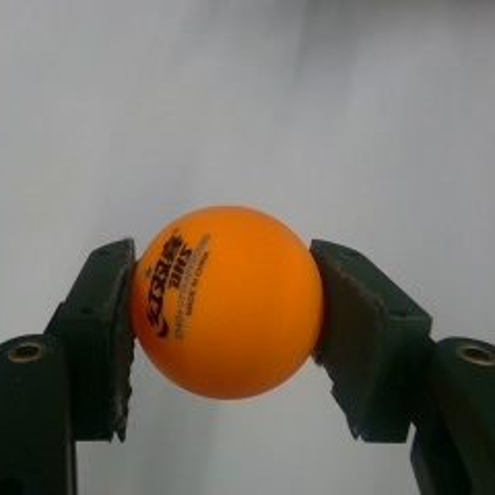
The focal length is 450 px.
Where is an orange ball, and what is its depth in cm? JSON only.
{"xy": [227, 293], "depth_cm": 7.1}
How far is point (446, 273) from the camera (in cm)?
25.8
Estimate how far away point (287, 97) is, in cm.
32.7
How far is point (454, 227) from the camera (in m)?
0.267
